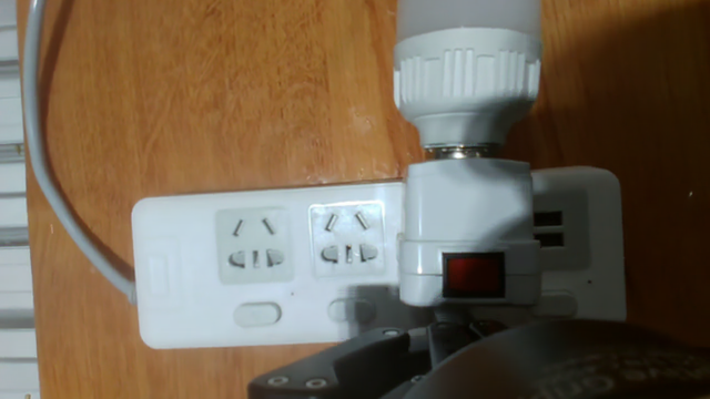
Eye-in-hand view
In a depth map from this camera where larger values mean farther, would the socket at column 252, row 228 have a smaller value than the red switch?
Answer: No.
Suppose a life-size photo of the socket is scaled to the real-world size of the red switch. Does it get enlarged?
Answer: No.
Suppose the length of the socket minus the length of the red switch came out above zero. Must something have gone wrong?
Answer: No.
If a reach ended at the socket instead of the red switch, which way must the arm go to fix it, right or left?
Answer: Right.
